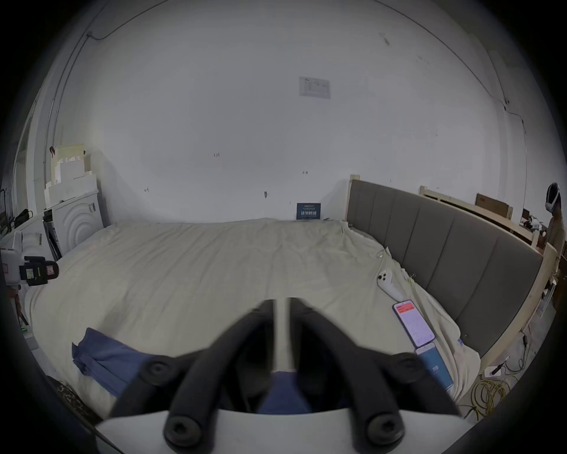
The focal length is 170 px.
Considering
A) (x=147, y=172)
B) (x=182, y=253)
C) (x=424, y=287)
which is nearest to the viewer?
(x=424, y=287)

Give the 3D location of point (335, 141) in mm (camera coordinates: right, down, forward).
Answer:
(364, -611, 1054)

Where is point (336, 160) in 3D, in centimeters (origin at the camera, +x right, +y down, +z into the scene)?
(37.9, -47.6, 110.5)

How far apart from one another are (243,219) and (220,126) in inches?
26.86

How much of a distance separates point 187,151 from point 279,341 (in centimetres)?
123.3

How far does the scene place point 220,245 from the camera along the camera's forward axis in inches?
30.44

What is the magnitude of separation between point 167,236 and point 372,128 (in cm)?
160.3

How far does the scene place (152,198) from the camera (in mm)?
1060

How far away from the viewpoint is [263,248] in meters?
0.752

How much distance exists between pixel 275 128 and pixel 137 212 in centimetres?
131.3

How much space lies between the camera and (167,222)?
44.72 inches

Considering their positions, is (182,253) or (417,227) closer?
(417,227)

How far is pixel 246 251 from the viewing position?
733mm

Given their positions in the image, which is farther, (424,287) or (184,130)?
(184,130)

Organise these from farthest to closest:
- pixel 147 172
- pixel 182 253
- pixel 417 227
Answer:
pixel 147 172 → pixel 182 253 → pixel 417 227

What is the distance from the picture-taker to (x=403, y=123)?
101.0cm

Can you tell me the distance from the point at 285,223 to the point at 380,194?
604mm

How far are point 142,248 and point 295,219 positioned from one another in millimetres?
1012

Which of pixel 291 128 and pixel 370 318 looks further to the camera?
pixel 291 128

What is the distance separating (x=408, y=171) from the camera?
3.809 ft

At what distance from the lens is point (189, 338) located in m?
0.312

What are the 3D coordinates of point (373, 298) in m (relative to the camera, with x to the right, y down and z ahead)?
(0.277, 0.221, 0.443)

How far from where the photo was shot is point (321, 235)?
0.896m
